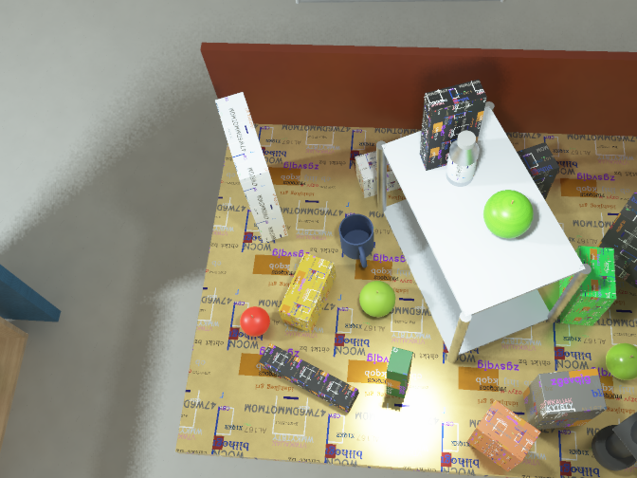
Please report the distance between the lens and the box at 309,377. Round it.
The box at 309,377 sits about 1.4 m away.

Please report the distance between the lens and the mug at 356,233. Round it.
The mug at 356,233 sits about 1.5 m away.

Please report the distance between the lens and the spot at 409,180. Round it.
The spot at 409,180 sits about 1.3 m away.

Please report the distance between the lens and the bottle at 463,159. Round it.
The bottle at 463,159 sits about 1.2 m away.

